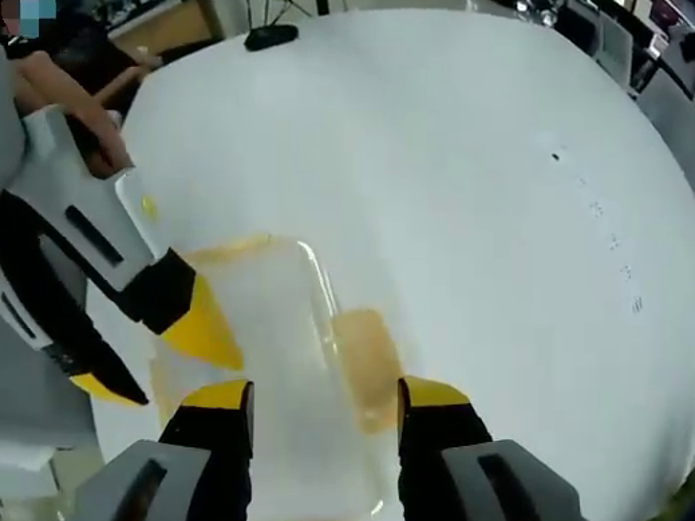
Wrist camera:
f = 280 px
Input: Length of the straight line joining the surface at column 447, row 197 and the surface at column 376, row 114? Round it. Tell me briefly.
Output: Looks like 13 centimeters.
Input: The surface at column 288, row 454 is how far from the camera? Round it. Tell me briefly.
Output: That's 17 centimeters.
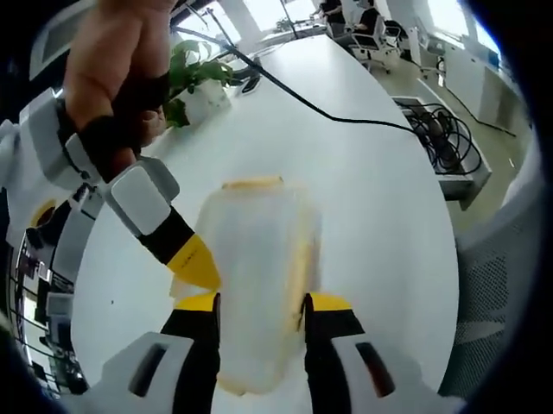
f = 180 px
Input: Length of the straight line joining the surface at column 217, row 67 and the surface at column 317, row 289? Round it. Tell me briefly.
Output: Looks like 59 centimeters.
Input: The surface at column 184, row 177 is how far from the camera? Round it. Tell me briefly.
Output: That's 38 centimeters.
